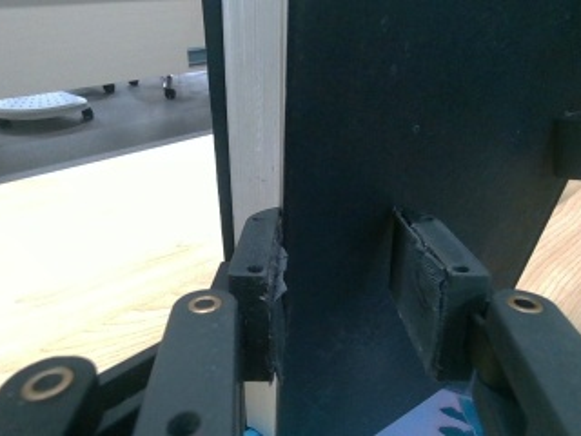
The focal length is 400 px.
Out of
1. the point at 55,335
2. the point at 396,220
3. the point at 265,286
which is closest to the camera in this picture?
the point at 265,286

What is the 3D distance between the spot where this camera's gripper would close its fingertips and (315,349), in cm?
3.3

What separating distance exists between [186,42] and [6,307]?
1.375 metres

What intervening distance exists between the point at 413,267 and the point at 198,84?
242.0 centimetres

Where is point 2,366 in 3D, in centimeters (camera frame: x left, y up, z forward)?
(18.9, -9.7, 26.0)

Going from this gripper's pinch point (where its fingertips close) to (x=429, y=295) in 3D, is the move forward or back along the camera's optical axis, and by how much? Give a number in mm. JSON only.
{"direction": "back", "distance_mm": 38}

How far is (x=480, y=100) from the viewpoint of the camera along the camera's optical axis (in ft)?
0.322

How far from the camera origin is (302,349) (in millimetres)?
114

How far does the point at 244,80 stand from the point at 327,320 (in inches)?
2.69

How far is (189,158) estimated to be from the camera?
48.2cm

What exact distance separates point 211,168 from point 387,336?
36.0 centimetres

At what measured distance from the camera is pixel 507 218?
0.535 ft

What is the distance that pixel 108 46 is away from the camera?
132.6 centimetres

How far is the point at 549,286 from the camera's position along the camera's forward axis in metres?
0.345

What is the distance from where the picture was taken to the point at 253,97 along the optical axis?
8.6cm

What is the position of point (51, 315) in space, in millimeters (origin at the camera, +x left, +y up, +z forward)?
(177, -72, 294)

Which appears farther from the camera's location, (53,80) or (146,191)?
(53,80)

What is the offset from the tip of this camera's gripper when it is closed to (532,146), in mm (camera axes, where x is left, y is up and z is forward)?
(-73, 33, 23)

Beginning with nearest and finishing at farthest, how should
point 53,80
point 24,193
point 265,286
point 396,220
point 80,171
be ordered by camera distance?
point 265,286, point 396,220, point 24,193, point 80,171, point 53,80

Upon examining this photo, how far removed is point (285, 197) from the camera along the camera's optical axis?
0.271ft

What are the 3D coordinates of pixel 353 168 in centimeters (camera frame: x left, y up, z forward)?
(-1.4, 1.1, 8.7)

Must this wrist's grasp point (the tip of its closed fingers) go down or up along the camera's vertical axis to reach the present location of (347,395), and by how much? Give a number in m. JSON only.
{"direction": "down", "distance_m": 0.065}

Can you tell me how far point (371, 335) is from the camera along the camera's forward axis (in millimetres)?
139

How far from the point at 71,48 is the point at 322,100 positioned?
1.487 metres

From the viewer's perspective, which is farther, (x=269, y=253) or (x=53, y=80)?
(x=53, y=80)

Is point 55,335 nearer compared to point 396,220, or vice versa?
point 396,220

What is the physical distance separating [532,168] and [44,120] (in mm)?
2125
